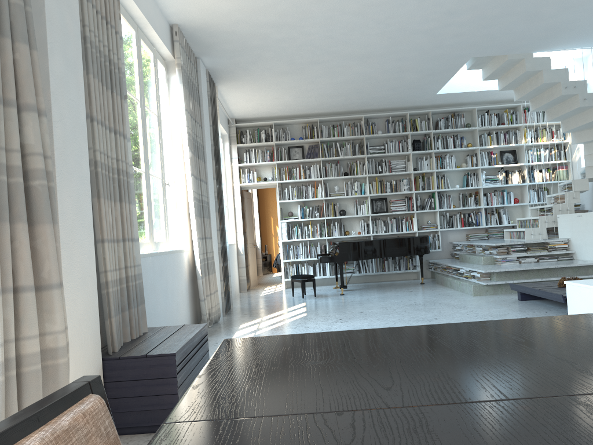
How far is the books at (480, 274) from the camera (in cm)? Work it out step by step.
Endpoints: (471, 274), (490, 276)
True span: about 26.7 cm
Span in the image = sqrt((490 - 471)^2 + (276 - 274)^2) = 19 px
Focal length: about 510 px
Distance = focal length * true span / span in the image = 510 * 26.7 / 19 = 716.7 cm
